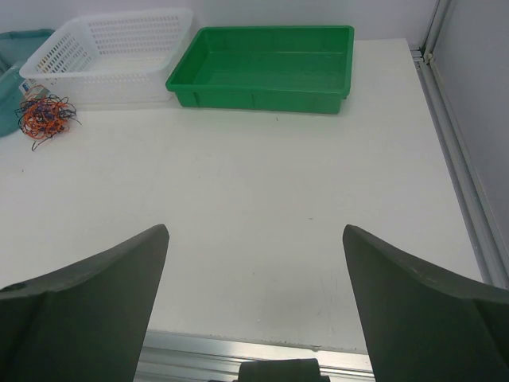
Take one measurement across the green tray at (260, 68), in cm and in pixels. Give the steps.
True size ~ 37.6 cm
Edges: (180, 62), (351, 70)
Size in pixels = sqrt((351 - 180)**2 + (70 - 62)**2) = 171 px
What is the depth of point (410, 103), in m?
0.65
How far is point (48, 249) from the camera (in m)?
0.51
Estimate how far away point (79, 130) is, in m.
0.69
